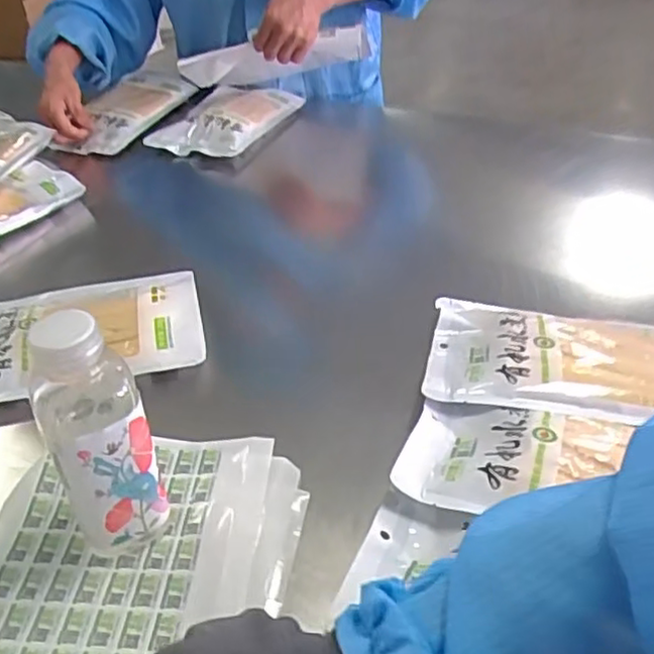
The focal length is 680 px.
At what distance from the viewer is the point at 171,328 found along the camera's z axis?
637 millimetres

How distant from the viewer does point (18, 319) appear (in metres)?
0.64

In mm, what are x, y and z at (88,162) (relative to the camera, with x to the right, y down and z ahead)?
(-367, -252, 1040)

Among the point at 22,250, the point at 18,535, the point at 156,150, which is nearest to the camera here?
the point at 18,535

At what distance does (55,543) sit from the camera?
48.8cm

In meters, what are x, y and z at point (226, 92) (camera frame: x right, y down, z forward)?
(-0.171, -0.400, 1.158)

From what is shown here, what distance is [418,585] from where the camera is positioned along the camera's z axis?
1.254 feet

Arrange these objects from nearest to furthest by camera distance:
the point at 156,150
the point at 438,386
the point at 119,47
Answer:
the point at 438,386 → the point at 156,150 → the point at 119,47

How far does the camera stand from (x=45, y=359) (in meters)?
0.38

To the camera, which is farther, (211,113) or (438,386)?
(211,113)

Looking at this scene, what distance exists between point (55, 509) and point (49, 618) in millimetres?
90

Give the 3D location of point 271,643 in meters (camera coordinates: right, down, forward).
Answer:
(-0.029, 0.165, 0.354)

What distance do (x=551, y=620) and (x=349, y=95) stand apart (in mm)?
1093

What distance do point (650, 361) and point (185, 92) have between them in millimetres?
905

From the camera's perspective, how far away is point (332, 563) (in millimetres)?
476

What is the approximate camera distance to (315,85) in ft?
3.87

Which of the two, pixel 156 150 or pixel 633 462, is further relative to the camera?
pixel 156 150

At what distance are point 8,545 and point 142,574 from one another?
0.346 feet

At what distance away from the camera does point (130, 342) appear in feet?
2.02

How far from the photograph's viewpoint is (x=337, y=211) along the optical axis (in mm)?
1360

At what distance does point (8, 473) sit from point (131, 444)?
7.34 inches

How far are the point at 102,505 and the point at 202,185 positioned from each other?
814 mm

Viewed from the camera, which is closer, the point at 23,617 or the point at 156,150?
the point at 23,617
